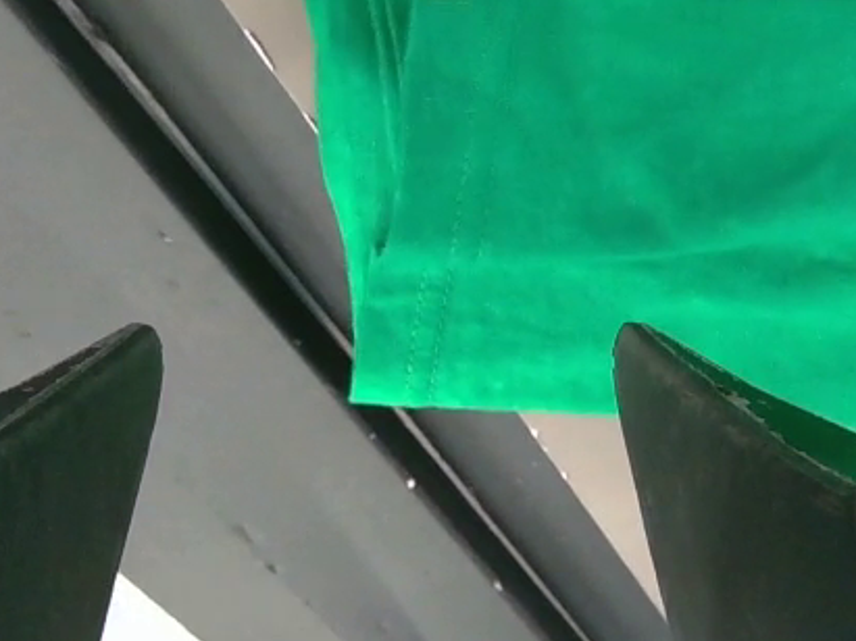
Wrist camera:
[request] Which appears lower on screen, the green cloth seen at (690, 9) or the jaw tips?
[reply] the jaw tips
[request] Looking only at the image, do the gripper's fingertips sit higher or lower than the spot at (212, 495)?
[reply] higher
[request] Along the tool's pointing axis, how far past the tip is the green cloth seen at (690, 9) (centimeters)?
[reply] 3.9
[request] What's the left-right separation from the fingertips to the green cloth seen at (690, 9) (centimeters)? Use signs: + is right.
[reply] 5.3
